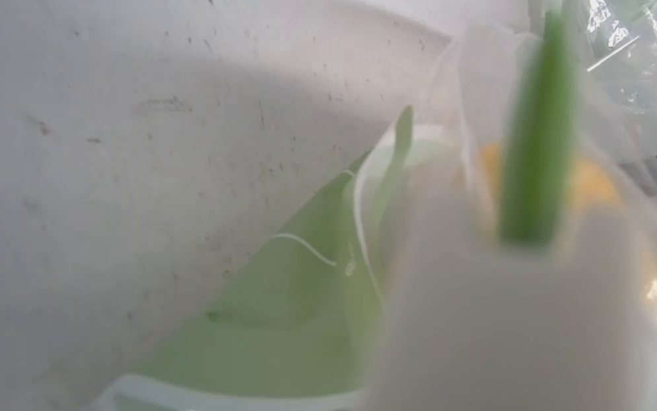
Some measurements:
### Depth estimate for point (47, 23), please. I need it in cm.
approx. 9.6 cm

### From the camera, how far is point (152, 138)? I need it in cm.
approx. 10.4 cm

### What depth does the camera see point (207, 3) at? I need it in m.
approx. 0.118 m

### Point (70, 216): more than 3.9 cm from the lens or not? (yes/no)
yes

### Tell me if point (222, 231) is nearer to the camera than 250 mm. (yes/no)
yes

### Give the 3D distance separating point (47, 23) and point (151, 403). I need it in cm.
approx. 7.3 cm

